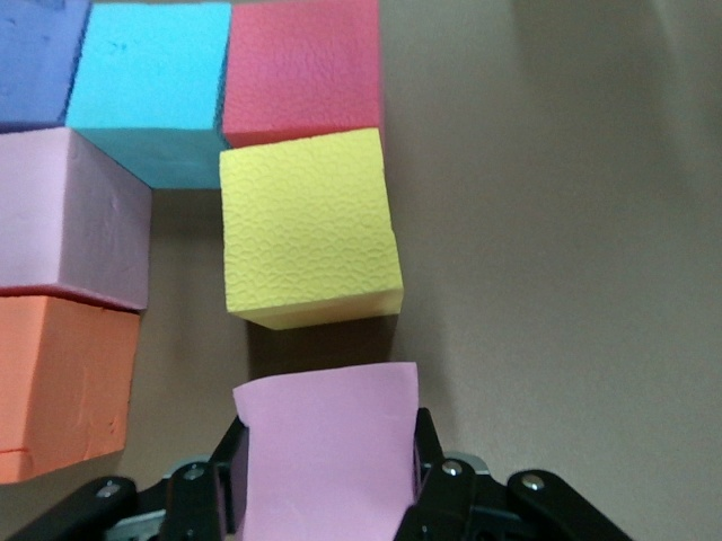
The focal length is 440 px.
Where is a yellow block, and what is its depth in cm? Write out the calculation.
Position in the image: (311, 258)
Edge pixels: (225, 242), (389, 220)
Span in the image = √((389 − 225)² + (242 − 220)²) = 165 px
Real span ≈ 5.6 cm
Distance from the camera = focal length × real span / span in the image = 440 × 5.6 / 165 = 14.9 cm
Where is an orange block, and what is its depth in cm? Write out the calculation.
Position in the image: (65, 349)
Edge pixels: (69, 301), (69, 464)
Span in the image = 464 − 301 = 163 px
Real span ≈ 6.2 cm
Distance from the camera = focal length × real span / span in the image = 440 × 6.2 / 163 = 16.7 cm
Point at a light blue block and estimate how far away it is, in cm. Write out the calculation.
Position in the image: (147, 100)
Edge pixels: (72, 92), (222, 96)
Span in the image = √((222 − 72)² + (96 − 92)²) = 150 px
Real span ≈ 6.2 cm
Distance from the camera = focal length × real span / span in the image = 440 × 6.2 / 150 = 18.2 cm
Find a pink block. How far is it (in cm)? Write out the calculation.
Position in the image: (305, 59)
Edge pixels: (226, 75), (380, 68)
Span in the image = √((380 − 226)² + (75 − 68)²) = 154 px
Real span ≈ 6.0 cm
Distance from the camera = focal length × real span / span in the image = 440 × 6.0 / 154 = 17.1 cm
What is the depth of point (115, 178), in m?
0.19
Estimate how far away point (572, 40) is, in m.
0.23
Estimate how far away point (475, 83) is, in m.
0.23
